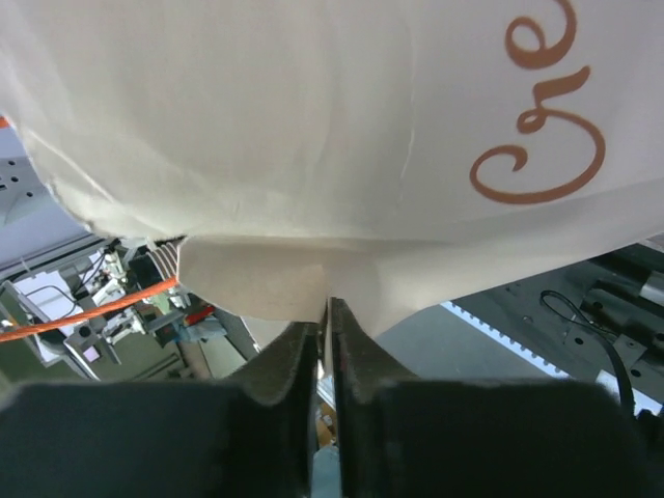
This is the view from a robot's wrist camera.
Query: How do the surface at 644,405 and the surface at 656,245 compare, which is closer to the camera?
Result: the surface at 656,245
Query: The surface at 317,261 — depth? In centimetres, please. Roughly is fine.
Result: 11cm
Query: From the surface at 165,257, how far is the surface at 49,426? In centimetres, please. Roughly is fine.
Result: 91cm
